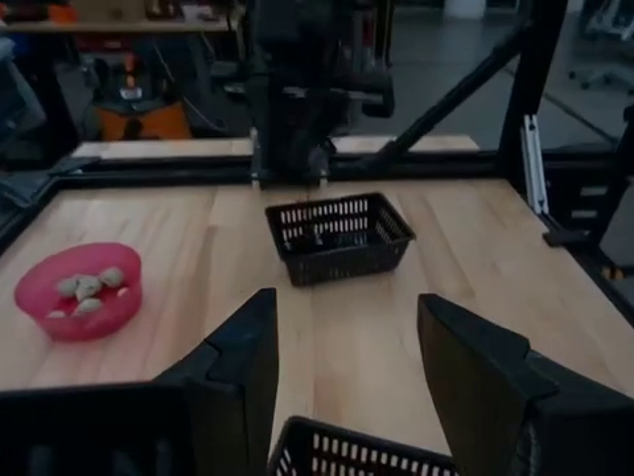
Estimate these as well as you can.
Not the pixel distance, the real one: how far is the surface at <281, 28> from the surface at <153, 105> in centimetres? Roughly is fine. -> About 224 cm apart.
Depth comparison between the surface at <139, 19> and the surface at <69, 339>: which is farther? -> The surface at <139, 19> is further.
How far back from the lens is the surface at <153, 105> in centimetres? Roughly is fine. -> Around 236 cm.
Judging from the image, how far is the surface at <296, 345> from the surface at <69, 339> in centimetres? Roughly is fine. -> 22 cm or so.
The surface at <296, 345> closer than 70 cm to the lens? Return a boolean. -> true
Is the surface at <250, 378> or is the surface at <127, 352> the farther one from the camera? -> The surface at <127, 352> is deeper.
